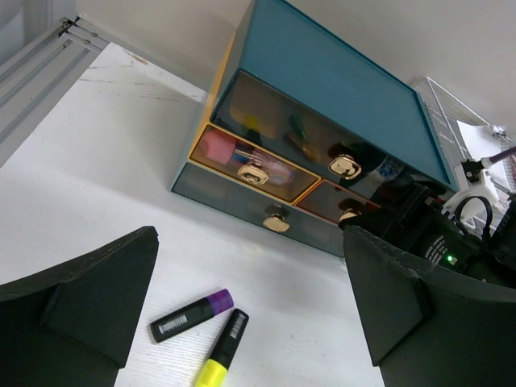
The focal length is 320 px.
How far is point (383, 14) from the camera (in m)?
0.520
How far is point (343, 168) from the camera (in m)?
0.377
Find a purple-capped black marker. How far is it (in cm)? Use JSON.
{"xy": [189, 317], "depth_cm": 37.3}
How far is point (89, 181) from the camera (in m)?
0.413
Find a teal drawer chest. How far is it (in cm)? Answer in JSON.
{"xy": [322, 106], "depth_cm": 34.8}
